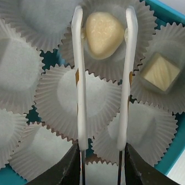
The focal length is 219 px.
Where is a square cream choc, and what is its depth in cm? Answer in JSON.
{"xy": [160, 73], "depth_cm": 18.7}
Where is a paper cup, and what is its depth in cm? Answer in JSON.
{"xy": [146, 25], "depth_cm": 16.4}
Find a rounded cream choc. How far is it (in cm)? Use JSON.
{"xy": [103, 34], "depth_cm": 15.0}
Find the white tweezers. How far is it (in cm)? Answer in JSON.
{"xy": [79, 84], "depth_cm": 13.6}
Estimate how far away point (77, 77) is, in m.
0.137
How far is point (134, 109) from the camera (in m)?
0.210
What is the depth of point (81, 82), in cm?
13.6
